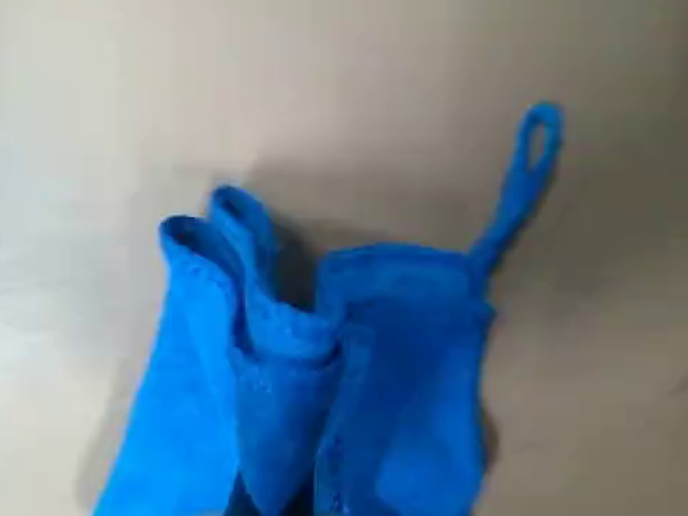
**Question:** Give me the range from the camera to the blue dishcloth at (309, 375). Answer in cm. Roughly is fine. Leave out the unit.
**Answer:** 12

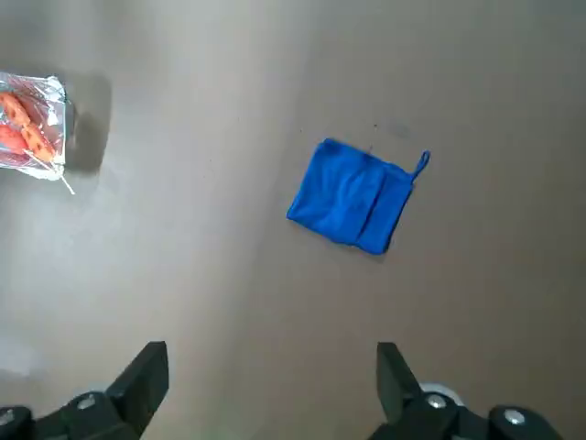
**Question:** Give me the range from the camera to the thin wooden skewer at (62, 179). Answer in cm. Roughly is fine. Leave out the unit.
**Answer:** 60

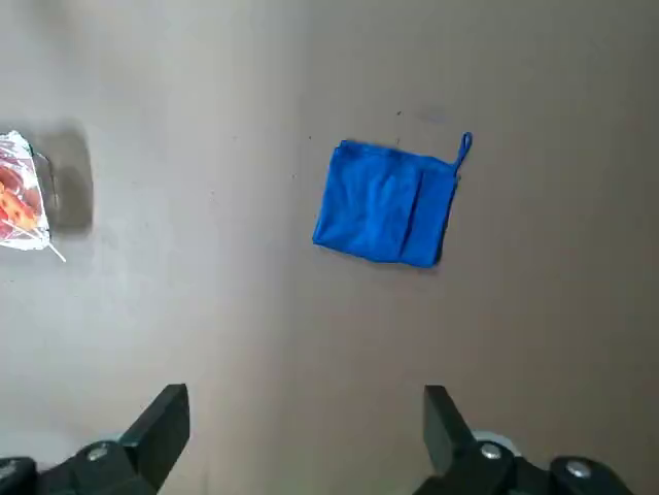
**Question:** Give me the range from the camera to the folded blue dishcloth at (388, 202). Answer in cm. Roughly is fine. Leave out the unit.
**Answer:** 54

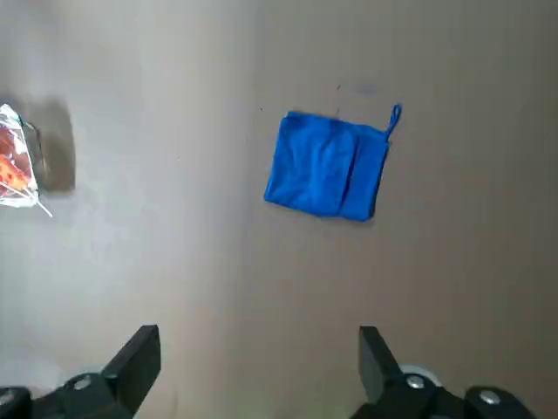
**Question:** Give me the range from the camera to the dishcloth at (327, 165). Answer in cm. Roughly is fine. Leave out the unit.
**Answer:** 53

